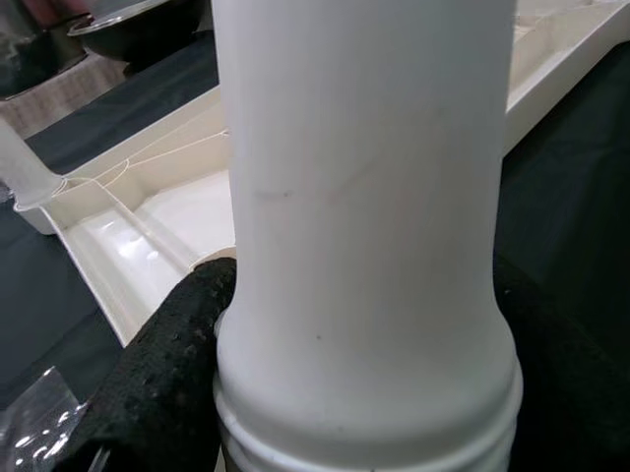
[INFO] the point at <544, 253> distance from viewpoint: 8.5 in
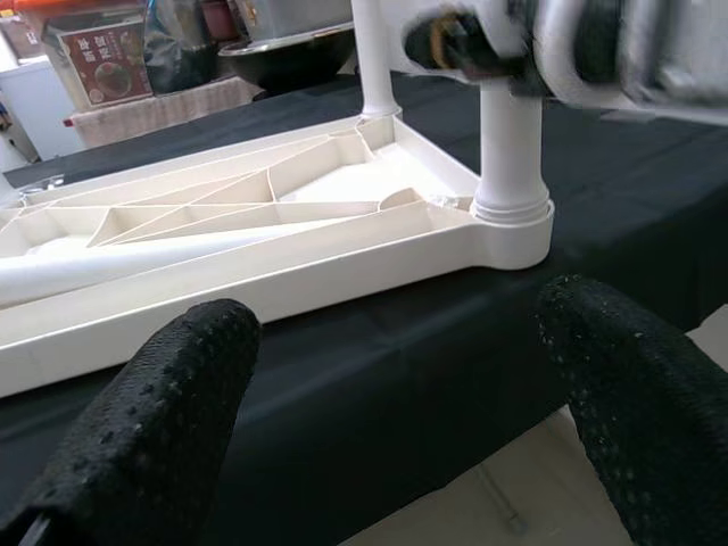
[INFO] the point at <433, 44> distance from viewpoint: 8.6 in
